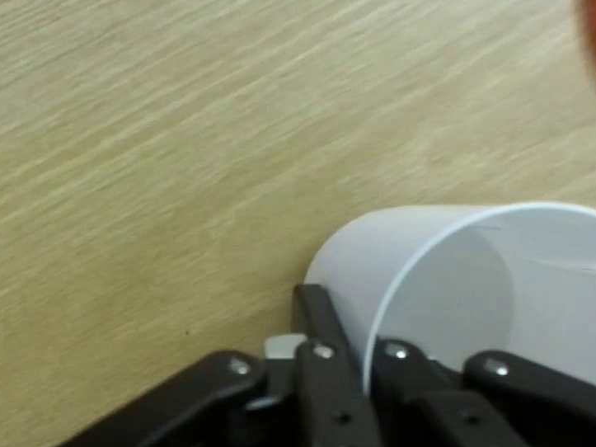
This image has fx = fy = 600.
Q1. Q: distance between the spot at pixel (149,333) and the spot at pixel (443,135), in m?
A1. 0.121 m

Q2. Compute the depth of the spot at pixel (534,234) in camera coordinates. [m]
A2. 0.184 m

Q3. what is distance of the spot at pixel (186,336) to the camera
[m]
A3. 0.200 m

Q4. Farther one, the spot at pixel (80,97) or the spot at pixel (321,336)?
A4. the spot at pixel (80,97)

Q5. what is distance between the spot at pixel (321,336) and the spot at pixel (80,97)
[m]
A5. 0.122 m

